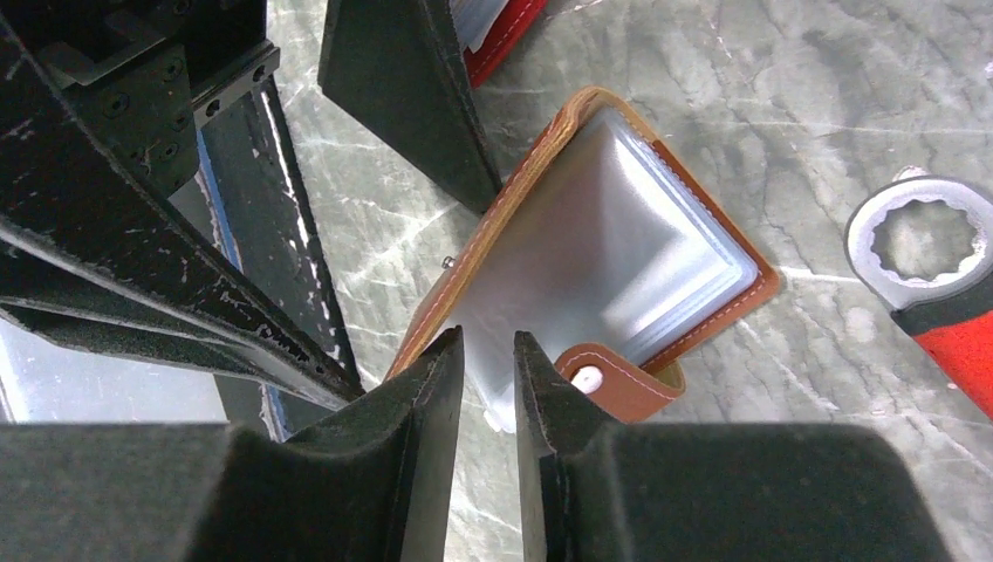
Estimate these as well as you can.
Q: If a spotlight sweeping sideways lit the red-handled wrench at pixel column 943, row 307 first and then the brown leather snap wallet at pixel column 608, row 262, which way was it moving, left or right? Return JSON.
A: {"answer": "left"}
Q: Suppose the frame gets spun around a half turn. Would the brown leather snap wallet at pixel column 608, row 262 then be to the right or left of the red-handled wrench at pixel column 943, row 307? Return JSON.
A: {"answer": "right"}
